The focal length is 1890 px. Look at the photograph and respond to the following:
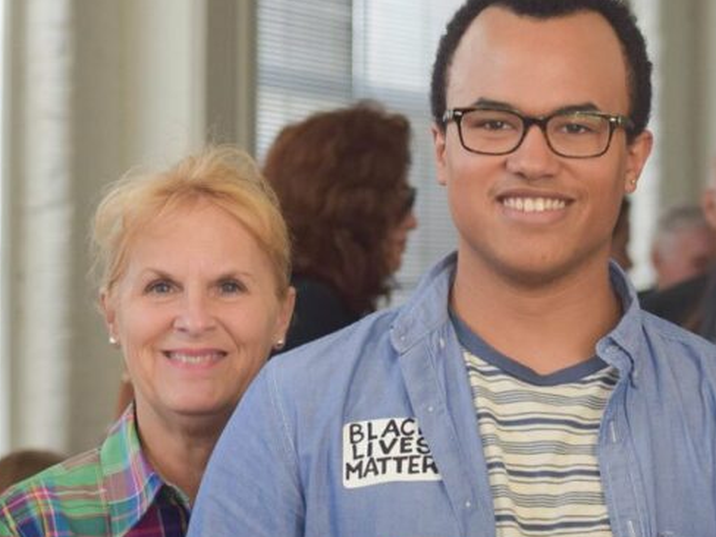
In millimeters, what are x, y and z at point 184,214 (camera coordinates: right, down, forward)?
(-286, -88, 3103)

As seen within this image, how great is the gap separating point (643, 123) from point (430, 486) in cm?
54

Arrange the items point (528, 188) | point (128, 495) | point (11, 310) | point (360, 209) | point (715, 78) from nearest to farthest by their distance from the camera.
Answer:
point (528, 188) < point (128, 495) < point (360, 209) < point (11, 310) < point (715, 78)

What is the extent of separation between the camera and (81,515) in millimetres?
2888

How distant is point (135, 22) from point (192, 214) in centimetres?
459

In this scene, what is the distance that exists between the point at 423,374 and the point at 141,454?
30.9 inches

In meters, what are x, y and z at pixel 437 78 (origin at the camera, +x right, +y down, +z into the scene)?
(0.10, -0.25, 2.44)

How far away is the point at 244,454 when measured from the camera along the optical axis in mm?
2360

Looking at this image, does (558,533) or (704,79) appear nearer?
(558,533)

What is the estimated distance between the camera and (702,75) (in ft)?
41.4

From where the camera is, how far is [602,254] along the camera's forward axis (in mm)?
2399

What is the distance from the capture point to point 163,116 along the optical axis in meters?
7.49

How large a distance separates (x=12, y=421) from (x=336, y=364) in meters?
5.07

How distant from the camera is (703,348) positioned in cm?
245

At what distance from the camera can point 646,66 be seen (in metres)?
2.45

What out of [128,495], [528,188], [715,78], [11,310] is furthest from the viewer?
[715,78]

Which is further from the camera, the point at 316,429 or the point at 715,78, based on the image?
the point at 715,78

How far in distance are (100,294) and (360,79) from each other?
254 inches

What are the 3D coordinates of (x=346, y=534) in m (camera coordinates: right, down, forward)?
(-0.01, 0.32, 2.31)

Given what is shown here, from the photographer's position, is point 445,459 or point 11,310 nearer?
point 445,459

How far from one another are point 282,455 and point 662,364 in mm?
490

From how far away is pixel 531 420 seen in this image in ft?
7.72

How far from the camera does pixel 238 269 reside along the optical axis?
10.1 feet
